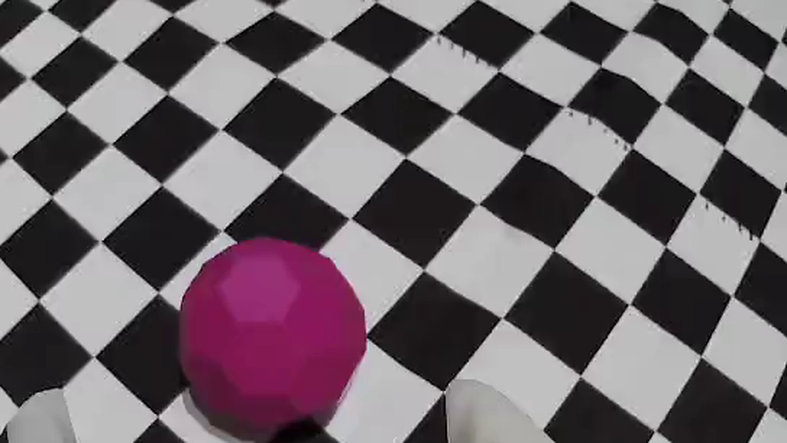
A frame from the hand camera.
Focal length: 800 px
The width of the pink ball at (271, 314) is 1.2 in.
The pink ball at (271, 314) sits 4.9 in from the camera.
